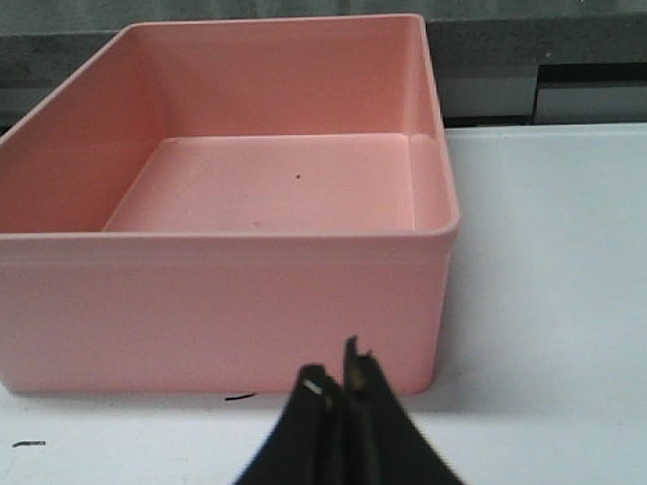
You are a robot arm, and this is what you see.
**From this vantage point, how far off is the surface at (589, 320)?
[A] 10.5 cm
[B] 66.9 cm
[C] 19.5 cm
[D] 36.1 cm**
[D] 36.1 cm

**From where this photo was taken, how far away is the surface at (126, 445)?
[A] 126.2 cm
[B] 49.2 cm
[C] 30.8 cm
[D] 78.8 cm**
[C] 30.8 cm

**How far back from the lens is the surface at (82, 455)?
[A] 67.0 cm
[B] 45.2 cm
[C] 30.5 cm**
[C] 30.5 cm

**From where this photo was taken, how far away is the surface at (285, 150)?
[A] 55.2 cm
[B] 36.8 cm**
[A] 55.2 cm

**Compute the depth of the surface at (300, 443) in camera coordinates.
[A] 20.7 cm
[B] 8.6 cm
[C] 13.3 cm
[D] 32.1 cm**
[B] 8.6 cm

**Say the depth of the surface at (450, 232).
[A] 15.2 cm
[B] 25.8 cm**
[B] 25.8 cm

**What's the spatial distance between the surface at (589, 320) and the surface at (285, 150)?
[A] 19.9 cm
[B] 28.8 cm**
[B] 28.8 cm

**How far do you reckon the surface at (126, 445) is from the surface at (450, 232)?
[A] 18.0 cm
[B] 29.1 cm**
[A] 18.0 cm

